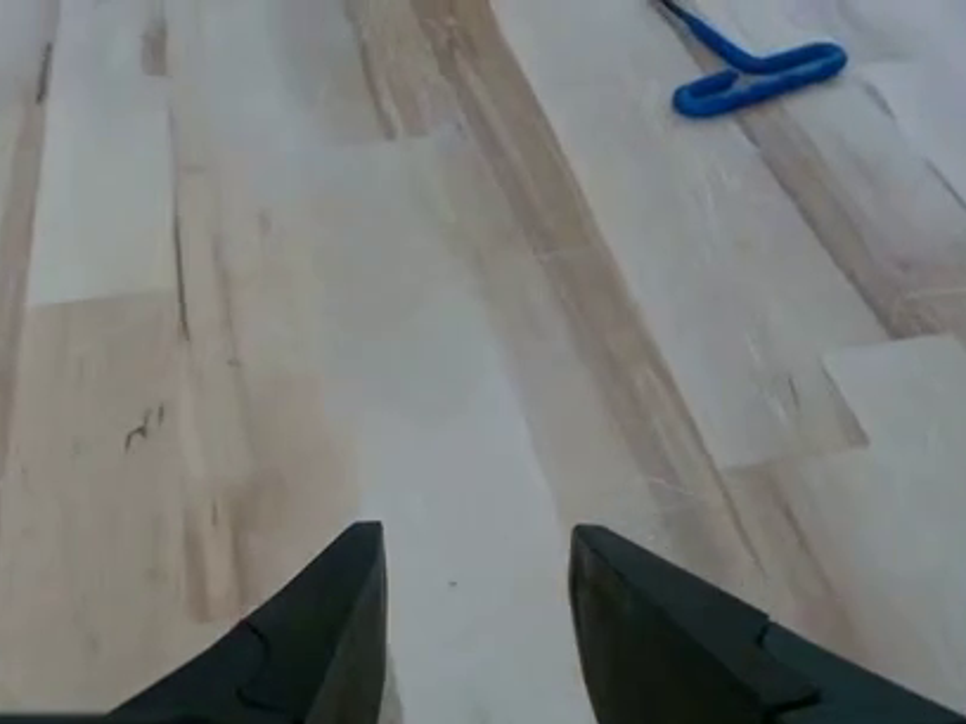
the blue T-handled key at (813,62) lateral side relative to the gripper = Right.
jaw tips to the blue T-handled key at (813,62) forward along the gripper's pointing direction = 23.6 cm.
